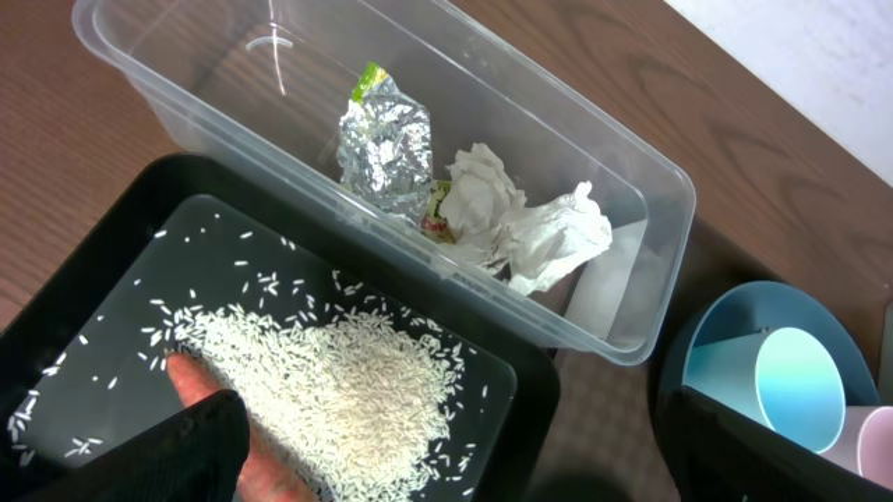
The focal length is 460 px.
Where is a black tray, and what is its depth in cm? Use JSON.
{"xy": [190, 195], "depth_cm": 27.0}
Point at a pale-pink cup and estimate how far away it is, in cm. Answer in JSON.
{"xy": [860, 452], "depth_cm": 28.4}
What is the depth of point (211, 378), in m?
0.248
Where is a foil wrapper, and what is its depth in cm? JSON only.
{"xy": [385, 120], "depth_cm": 28.5}
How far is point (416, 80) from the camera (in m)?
0.305
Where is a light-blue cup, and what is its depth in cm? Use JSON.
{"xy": [791, 405], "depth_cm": 30.8}
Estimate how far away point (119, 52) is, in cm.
19.1
